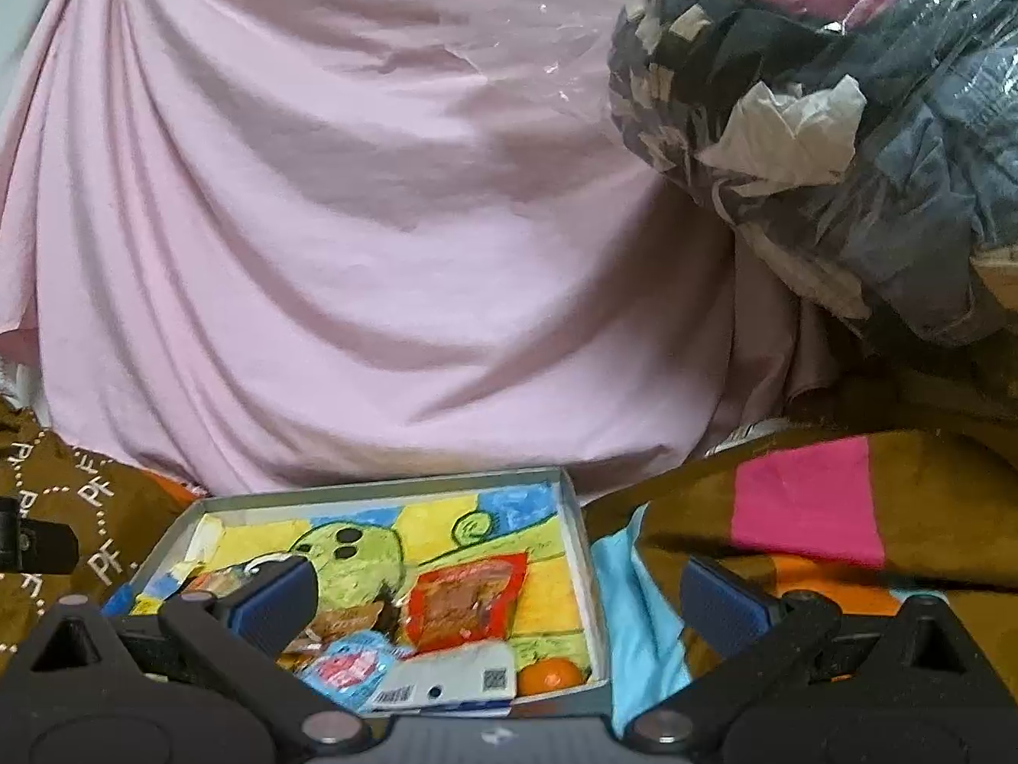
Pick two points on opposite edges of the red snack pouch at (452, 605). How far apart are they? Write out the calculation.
Real size: about 6.9 cm
Edges: (408, 613), (518, 594)
Size in pixels = sqrt((518 - 408)^2 + (613 - 594)^2) = 112 px
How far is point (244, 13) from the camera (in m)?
0.48
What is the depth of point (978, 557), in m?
0.22
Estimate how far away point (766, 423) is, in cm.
43.2
